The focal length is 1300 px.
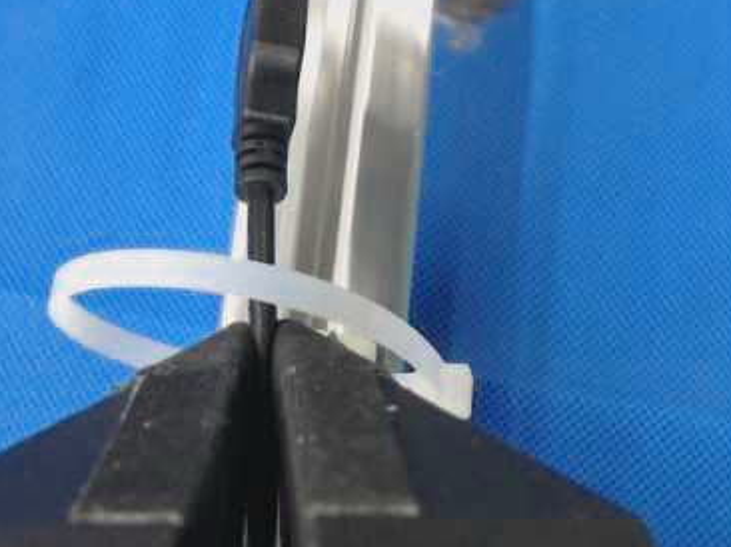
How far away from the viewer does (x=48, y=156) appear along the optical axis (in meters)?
0.24

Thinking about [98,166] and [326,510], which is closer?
[326,510]

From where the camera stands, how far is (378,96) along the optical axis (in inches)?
8.89

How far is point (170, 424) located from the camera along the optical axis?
0.11 metres

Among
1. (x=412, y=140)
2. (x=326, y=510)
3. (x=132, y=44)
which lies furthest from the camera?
(x=132, y=44)

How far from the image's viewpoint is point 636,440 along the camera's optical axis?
231mm

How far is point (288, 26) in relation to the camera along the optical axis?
0.556 ft

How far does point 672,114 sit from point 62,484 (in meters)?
0.19

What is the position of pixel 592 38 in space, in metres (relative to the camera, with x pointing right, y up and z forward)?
(0.045, 0.046, 0.263)

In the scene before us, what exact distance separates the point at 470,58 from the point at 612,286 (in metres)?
0.05

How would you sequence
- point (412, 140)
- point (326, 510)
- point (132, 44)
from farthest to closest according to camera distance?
point (132, 44) > point (412, 140) > point (326, 510)

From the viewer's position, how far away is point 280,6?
0.17m

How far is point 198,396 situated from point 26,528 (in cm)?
4.0

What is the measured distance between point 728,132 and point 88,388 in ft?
0.43

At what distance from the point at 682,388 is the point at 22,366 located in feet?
0.39

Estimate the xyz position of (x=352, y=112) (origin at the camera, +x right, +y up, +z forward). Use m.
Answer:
(-0.002, 0.028, 0.226)

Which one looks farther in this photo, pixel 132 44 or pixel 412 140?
pixel 132 44

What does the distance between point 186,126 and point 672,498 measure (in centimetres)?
11.2

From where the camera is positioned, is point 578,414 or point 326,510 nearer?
point 326,510

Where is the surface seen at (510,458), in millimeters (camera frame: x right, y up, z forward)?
(11, -14, 99)

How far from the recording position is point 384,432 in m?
0.10

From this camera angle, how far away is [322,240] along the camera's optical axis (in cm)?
21.3

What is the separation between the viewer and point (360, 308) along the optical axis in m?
0.16
